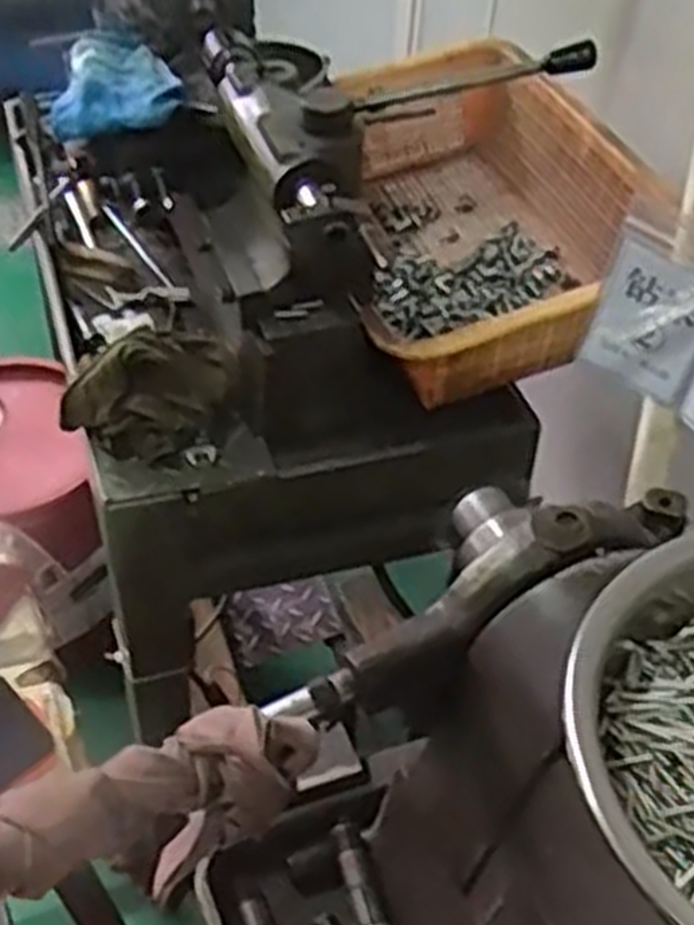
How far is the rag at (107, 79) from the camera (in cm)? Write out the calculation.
Edges: (51, 101), (185, 101)
Physical size ≈ 11.1 cm
Size in the image = 185 − 51 = 134 px
Focal length ≈ 1070 px
Distance = focal length × physical size / size in the image = 1070 × 11.1 / 134 = 88.6 cm
